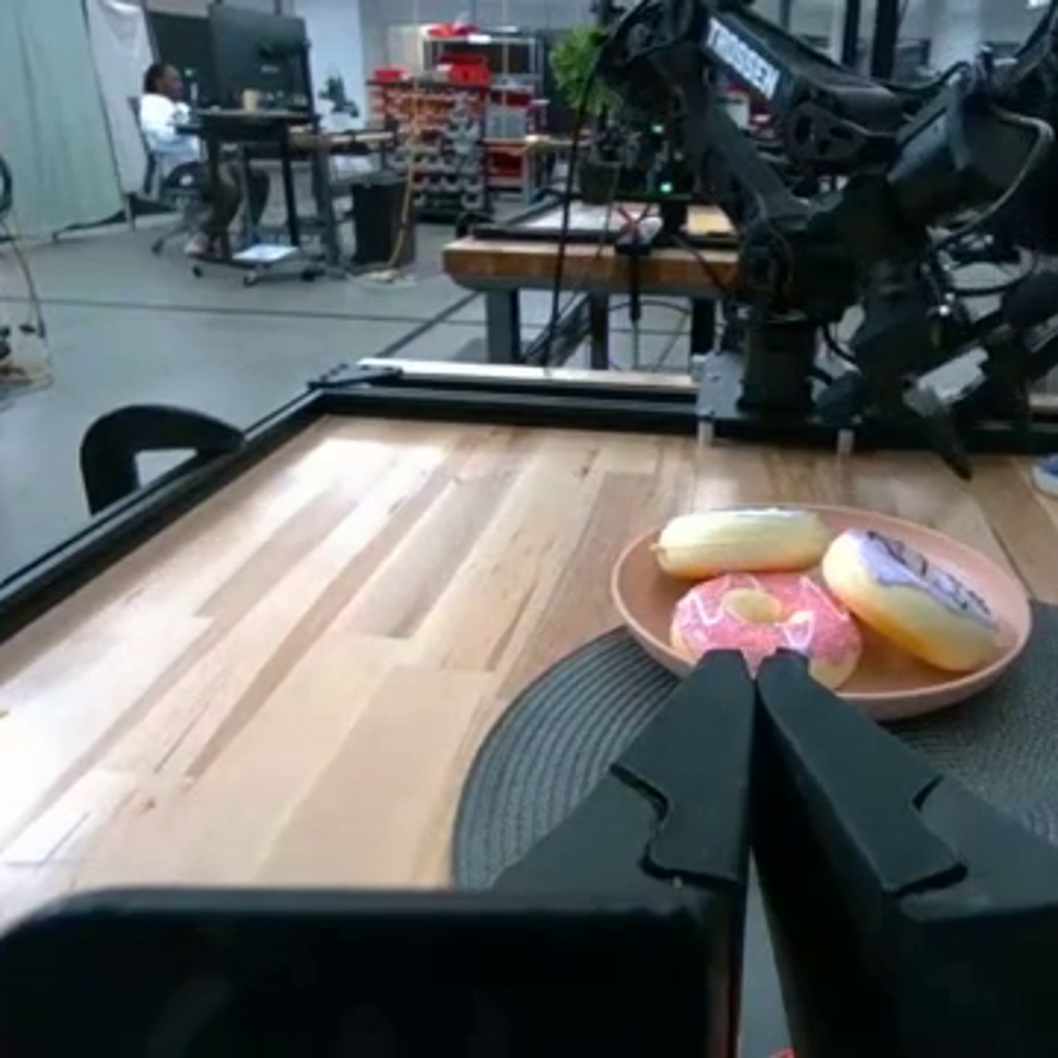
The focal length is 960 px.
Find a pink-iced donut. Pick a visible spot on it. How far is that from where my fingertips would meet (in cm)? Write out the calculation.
Where the fingertips would meet: at (762, 705), depth ≈ 11.0 cm
Pink-iced donut: at (756, 615), depth ≈ 40.2 cm
Forward = object depth - fingertip depth = 40.2 - 11.0 = 29.2 cm
Right of the fingertips ≈ 2.5 cm
Down from the fingertips ≈ 1.3 cm
Total distance = √(forward² + right² + down²) = √(29.2² + 2.5² + 1.3²) = 29.3 cm
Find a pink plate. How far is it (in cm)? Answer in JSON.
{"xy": [897, 689], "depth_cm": 39.7}
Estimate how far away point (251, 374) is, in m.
3.22
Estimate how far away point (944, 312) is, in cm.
59.9
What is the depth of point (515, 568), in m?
0.53
